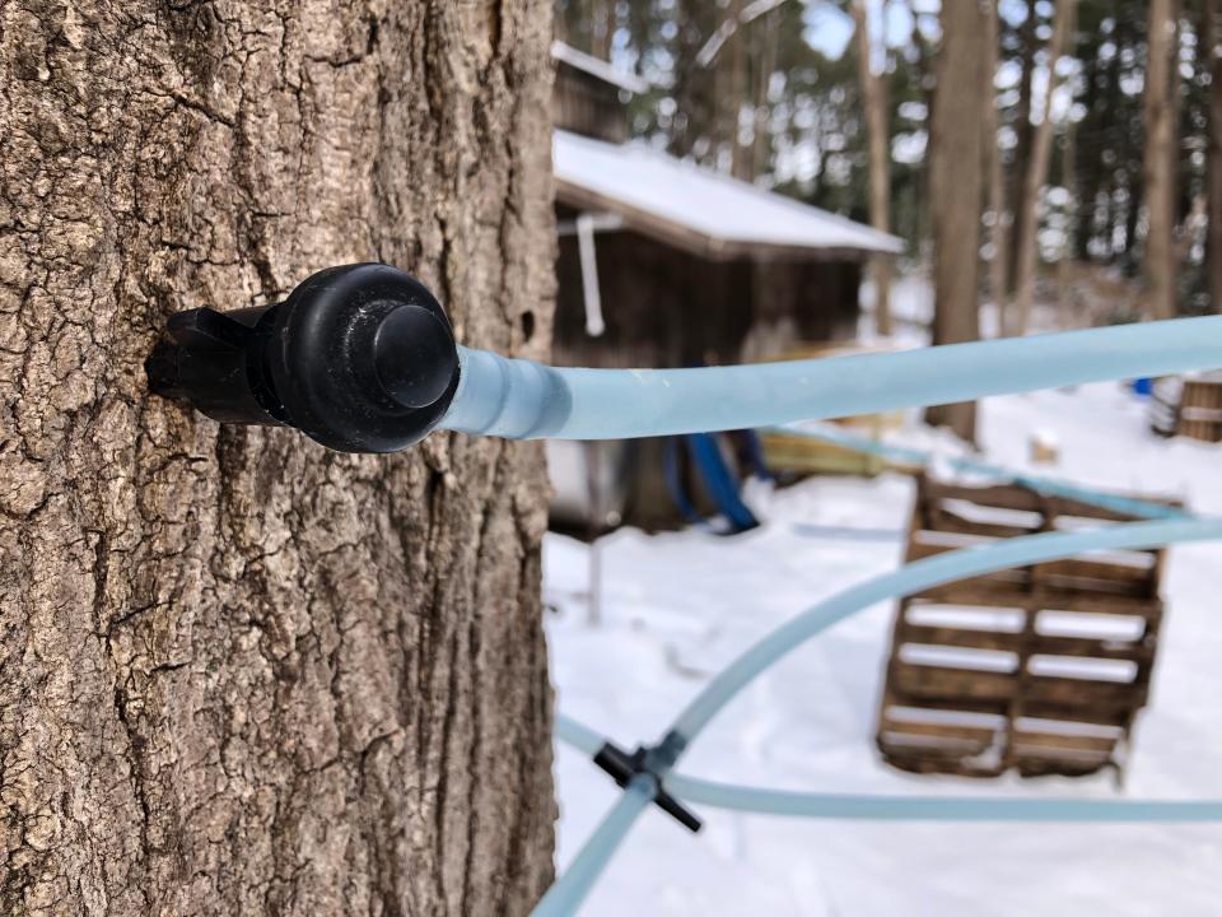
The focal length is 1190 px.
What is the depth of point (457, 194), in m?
1.960
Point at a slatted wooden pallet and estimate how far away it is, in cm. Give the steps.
Location: (1017, 646)
Endpoints: (969, 773), (1073, 501)
Apparent span = √((1073 − 969)² + (773 − 501)²) = 291 px
Physical span ≈ 112.5 cm
Depth = focal length × physical span ÷ apparent span = 1190 × 112.5 ÷ 291 = 460.1 cm
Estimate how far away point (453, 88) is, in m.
1.944
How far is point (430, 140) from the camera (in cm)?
192.6
